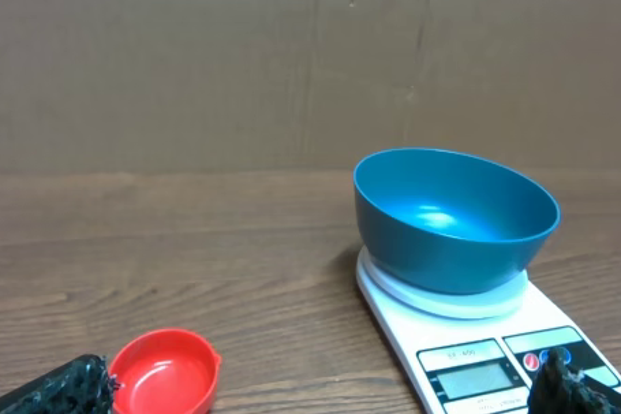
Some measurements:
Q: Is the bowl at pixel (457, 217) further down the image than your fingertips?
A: no
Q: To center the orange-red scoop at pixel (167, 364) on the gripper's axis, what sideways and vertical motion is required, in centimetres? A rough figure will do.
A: 11 cm to the left and 14 cm down
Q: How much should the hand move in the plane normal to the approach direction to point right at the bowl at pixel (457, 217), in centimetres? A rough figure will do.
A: 13 cm to the right and 12 cm down
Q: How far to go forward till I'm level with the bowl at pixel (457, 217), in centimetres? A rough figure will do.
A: 33 cm
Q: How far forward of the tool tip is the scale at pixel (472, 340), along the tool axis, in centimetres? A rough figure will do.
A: 18 cm
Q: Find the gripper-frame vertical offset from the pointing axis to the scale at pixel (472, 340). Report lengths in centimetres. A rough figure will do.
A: 15 cm down
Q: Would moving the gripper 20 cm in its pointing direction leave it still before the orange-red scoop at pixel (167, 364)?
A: no
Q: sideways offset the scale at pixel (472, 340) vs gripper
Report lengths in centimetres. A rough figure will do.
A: 11 cm to the right
